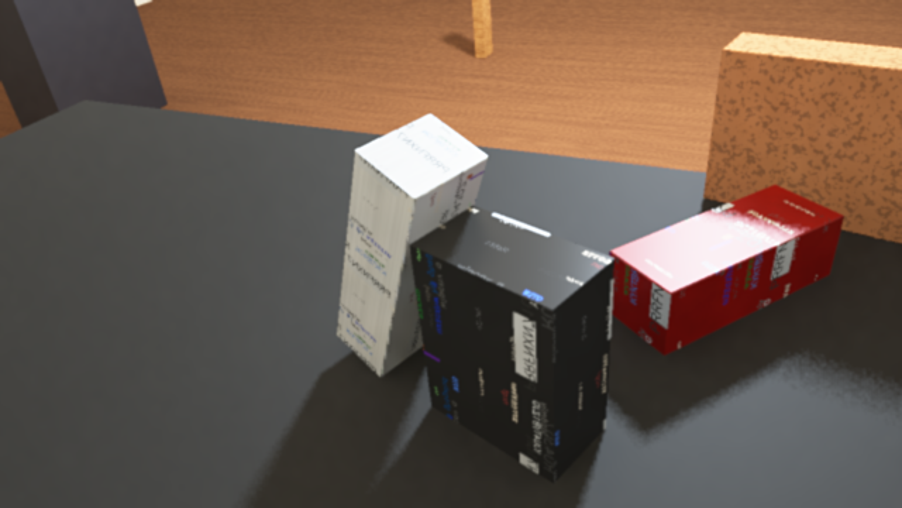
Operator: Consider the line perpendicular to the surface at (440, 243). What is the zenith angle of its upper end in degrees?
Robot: 0
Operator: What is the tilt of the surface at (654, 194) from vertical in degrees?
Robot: 90
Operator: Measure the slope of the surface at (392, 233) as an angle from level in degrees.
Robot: 90
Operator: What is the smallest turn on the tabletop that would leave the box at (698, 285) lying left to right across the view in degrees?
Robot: 29
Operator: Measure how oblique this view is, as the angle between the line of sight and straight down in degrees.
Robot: 57
